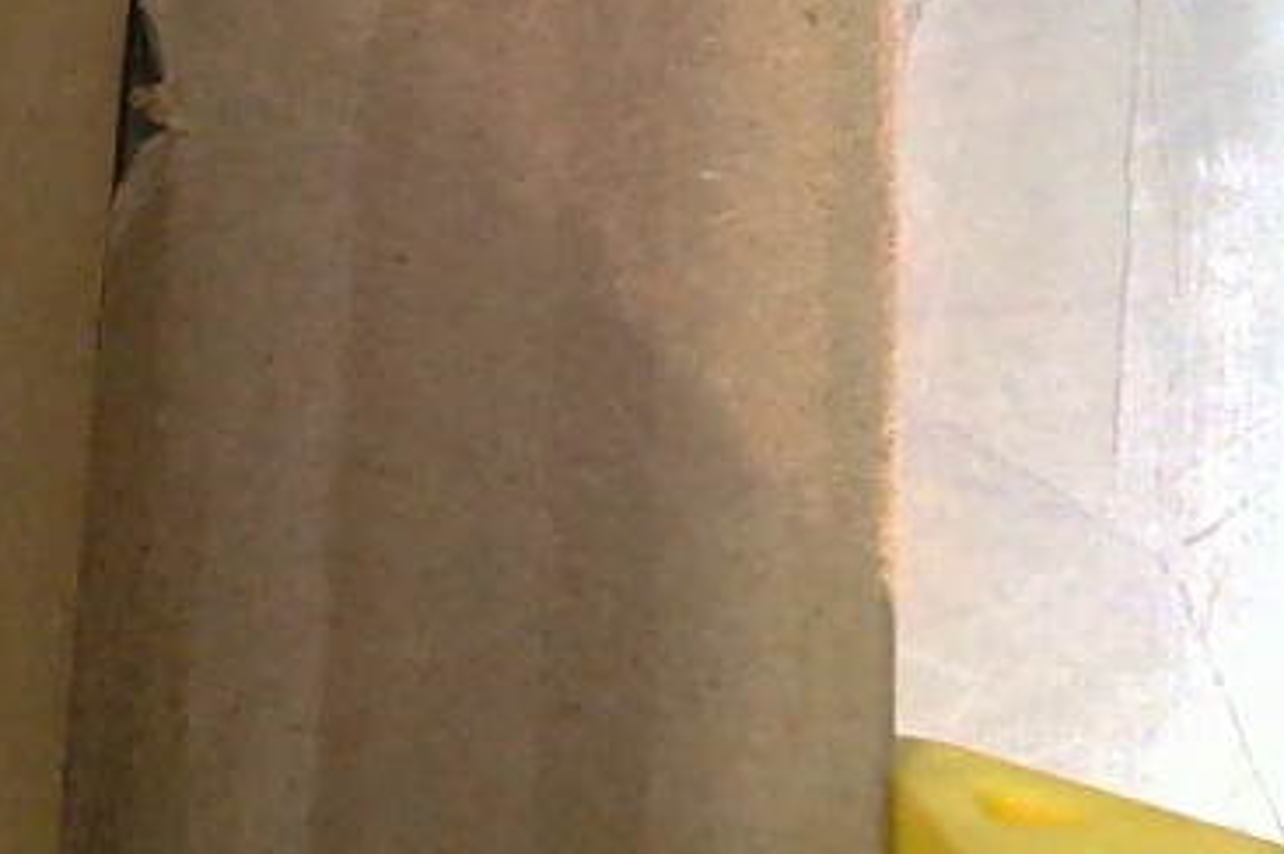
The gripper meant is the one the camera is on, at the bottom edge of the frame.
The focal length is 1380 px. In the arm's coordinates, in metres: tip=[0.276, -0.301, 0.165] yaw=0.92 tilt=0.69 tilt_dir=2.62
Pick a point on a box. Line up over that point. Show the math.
Box: pixel (278, 663)
Where the gripper would land: (460, 818)
Error right in the picture ≈ -0.009 m
Error up in the picture ≈ 0.011 m
Picture right, in the arm's axes = (cos(yaw), sin(yaw)) = (cos(0.92), sin(0.92)) = (0.606, 0.796)
Picture up, in the arm's axes = (-sin(yaw), cos(yaw)) = (-0.796, 0.606)
Move = error right · picture right + error up · picture up = -0.009 · (0.606, 0.796) + 0.011 · (-0.796, 0.606) = (-0.014, 0.000) m
New position = tip + move = (0.276, -0.301) + (-0.014, 0.000) = (0.262, -0.301) m
Length of the move = √((-0.014)² + 0.000²) = 0.014 m
Already lined up (within 0.02 m)? 0.014 < 0.02, so yes
